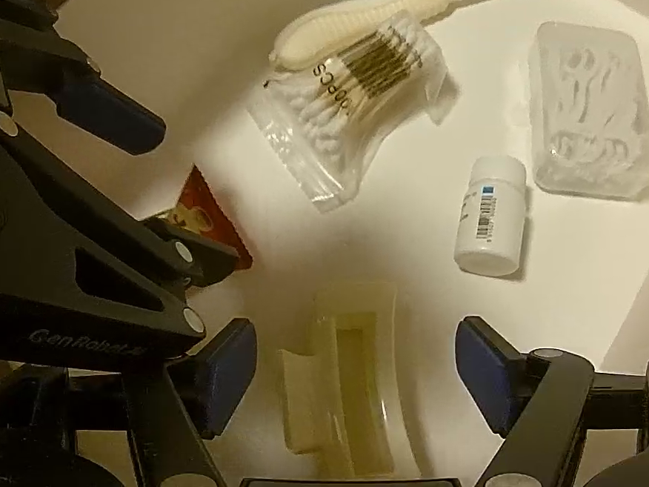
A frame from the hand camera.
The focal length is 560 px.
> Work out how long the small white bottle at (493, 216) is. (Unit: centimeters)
around 5.2 cm
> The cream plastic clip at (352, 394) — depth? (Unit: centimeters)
around 19.1 cm
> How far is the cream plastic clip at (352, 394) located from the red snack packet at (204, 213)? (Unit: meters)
around 0.100 m
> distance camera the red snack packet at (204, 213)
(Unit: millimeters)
around 234 mm
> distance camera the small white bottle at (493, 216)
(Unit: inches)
around 8.6 in
